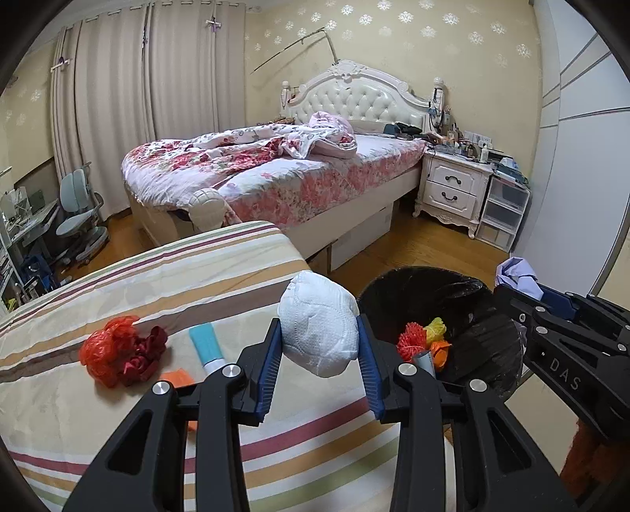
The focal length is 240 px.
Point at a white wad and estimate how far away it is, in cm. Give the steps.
Pixel: (317, 323)
Endpoints: (279, 302), (358, 348)
Size in pixels = sqrt((358 - 279)^2 + (348 - 302)^2) = 91 px
Actual size: about 4.3 cm
Depth = focal length * actual size / size in pixels = 240 * 4.3 / 91 = 11.3 cm
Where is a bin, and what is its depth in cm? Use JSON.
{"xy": [488, 315], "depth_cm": 32.6}
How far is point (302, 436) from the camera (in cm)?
13.4
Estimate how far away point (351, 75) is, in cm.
180.5
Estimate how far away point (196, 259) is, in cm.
29.8
